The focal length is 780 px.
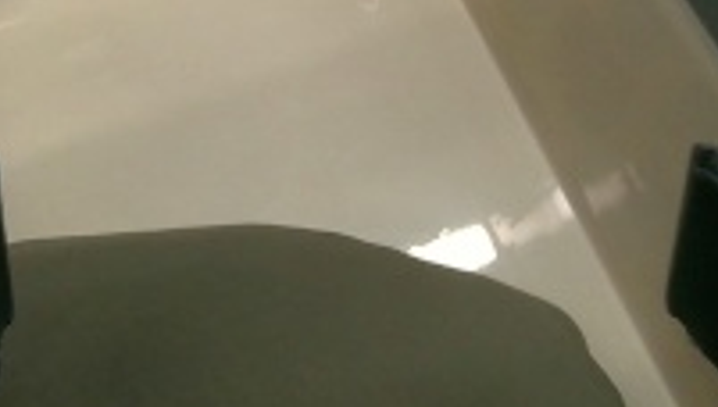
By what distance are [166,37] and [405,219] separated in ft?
0.294

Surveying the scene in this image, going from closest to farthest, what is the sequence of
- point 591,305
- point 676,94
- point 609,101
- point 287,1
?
point 676,94
point 609,101
point 591,305
point 287,1

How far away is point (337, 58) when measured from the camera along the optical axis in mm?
230

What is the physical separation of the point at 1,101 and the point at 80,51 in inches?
1.08

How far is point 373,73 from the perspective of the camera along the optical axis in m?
0.229

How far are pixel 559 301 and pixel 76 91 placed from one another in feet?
0.482

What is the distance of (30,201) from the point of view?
0.689 feet

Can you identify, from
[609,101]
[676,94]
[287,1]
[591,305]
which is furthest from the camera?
[287,1]

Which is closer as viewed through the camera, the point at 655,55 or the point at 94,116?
the point at 655,55

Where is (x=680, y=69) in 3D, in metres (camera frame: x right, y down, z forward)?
(0.064, -0.027, 0.163)

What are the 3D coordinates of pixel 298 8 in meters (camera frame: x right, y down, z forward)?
(-0.019, -0.060, 0.234)

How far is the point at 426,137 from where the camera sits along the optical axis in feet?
0.737

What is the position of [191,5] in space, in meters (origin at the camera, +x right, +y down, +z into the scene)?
(-0.052, -0.061, 0.231)

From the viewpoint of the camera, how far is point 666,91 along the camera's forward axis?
16.9cm

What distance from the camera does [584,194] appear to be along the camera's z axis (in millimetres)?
214

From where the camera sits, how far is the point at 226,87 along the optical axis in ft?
0.737

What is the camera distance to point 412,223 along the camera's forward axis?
0.218m

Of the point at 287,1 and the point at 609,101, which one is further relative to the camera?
the point at 287,1

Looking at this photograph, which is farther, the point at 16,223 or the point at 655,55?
the point at 16,223

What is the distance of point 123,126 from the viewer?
0.716ft

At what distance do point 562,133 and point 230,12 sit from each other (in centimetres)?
10.2

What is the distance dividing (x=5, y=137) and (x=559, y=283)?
0.523 feet

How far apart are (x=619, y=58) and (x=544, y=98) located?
0.036 m
